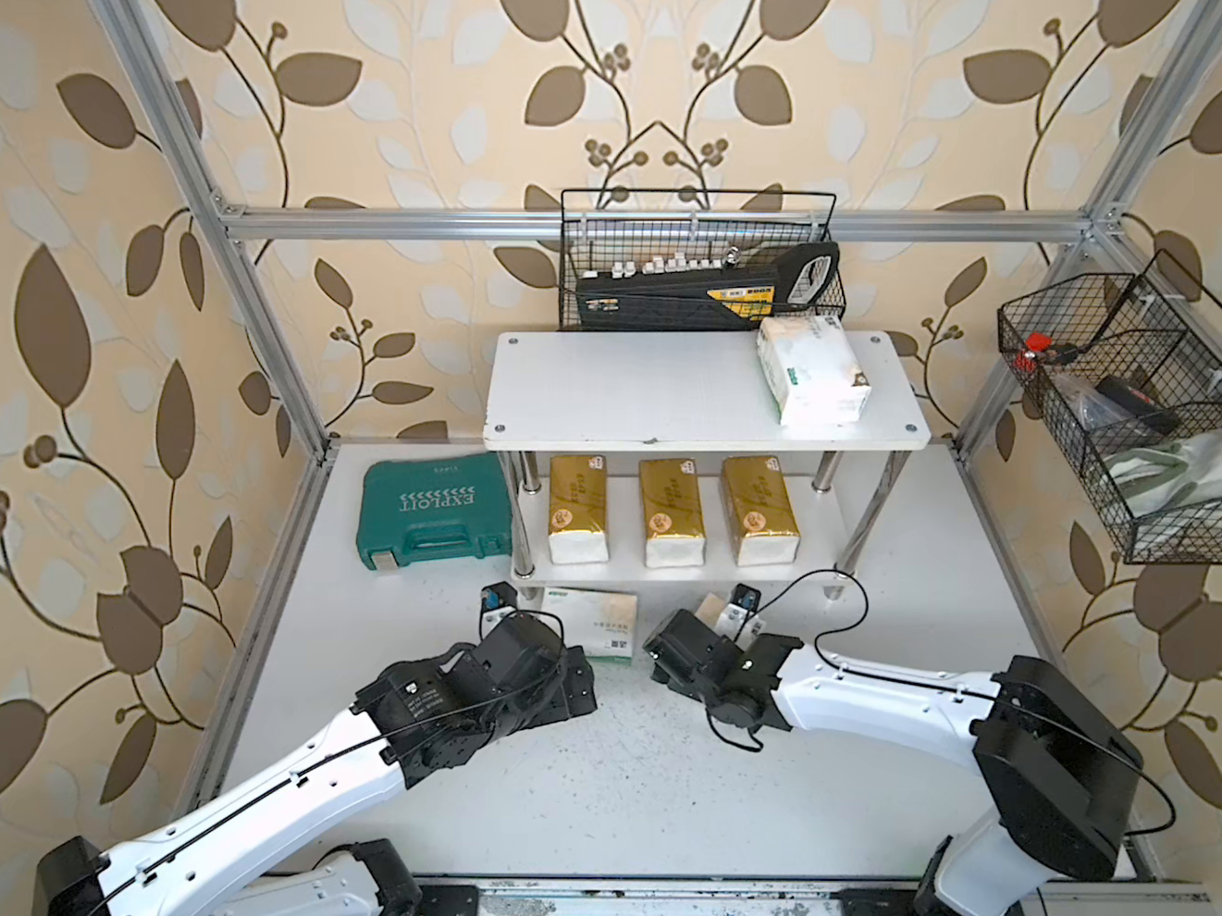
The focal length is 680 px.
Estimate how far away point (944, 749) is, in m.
0.492
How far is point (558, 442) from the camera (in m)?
0.757
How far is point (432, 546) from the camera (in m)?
1.084
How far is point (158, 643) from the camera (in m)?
0.853
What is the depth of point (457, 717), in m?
0.513
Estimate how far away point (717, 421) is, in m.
0.770
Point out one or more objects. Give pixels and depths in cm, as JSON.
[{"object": "green plastic tool case", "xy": [438, 507], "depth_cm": 107.0}, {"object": "aluminium cage frame", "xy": [251, 237], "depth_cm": 96.6}, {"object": "black yellow tool box", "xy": [727, 289], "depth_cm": 82.6}, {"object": "white two-tier shelf", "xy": [630, 399], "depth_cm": 79.6}]
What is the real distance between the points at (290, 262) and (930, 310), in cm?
97.2
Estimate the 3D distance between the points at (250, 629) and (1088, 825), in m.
1.051
